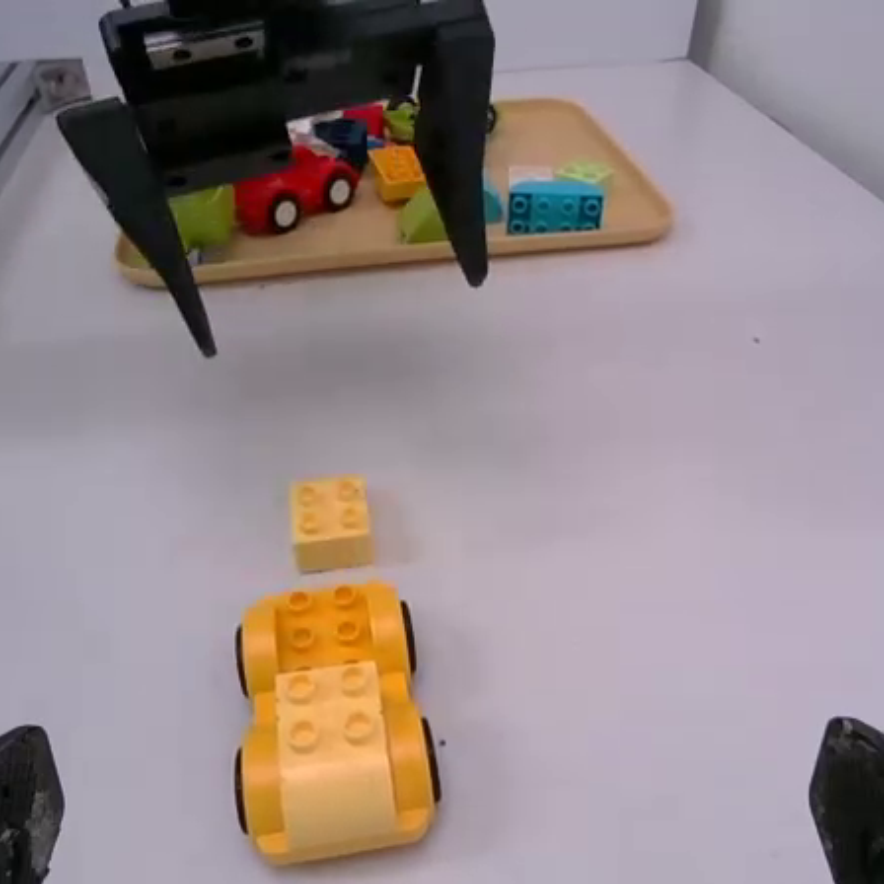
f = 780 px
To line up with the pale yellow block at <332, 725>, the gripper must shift left.
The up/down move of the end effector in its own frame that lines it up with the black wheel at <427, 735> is 10 cm down.
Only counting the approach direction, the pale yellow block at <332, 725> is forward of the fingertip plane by 10 cm.
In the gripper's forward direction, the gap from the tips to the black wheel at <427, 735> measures 11 cm.
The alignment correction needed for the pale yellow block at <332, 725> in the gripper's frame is 3 cm to the left and 9 cm down.
